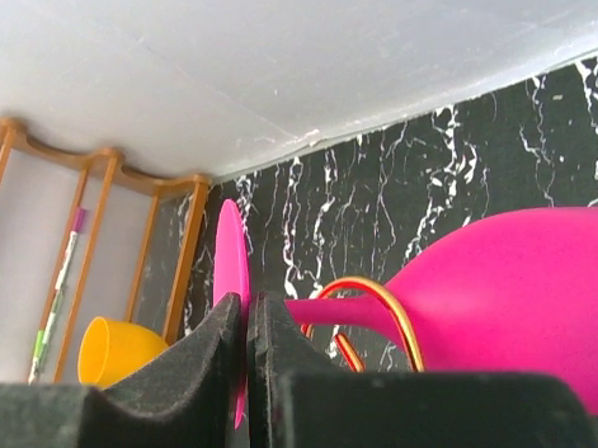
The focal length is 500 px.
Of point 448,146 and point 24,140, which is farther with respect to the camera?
point 24,140

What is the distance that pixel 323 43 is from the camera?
0.47 metres

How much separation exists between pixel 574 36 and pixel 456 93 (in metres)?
0.11

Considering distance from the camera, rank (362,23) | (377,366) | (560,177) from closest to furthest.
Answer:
(560,177), (362,23), (377,366)

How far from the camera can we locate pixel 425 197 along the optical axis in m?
0.48

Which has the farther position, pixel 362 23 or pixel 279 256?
pixel 279 256

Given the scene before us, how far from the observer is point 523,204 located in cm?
41.1

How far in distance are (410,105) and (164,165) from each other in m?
0.43

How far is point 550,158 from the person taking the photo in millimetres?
406

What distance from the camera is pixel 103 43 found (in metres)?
0.51

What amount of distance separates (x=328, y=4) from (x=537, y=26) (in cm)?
16.7

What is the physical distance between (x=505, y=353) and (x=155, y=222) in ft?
2.63

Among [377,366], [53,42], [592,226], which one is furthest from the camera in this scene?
[53,42]

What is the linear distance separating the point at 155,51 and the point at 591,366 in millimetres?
477

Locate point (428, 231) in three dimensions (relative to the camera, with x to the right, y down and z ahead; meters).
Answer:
(0.120, 0.007, 0.470)

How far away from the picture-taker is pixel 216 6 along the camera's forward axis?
43.8 cm

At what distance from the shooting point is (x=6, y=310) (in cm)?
74.4

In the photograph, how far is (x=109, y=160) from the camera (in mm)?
735

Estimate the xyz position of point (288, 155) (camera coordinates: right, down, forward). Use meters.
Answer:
(-0.014, -0.089, 0.658)

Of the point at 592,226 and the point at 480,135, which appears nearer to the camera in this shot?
the point at 592,226

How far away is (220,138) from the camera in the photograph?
0.68 metres

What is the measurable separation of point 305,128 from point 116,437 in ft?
1.95

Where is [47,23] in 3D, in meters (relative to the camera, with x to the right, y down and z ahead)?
(-0.249, -0.199, 0.487)
